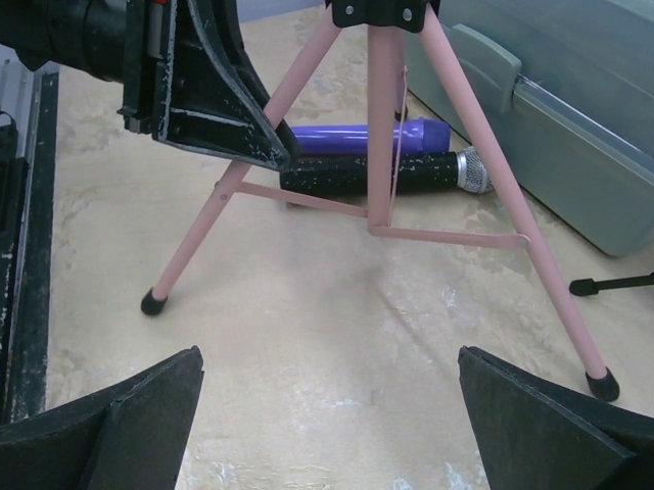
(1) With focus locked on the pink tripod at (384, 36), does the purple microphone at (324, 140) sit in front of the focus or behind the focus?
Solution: behind the focus
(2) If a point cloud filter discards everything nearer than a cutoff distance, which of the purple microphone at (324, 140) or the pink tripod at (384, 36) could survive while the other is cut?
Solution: the purple microphone
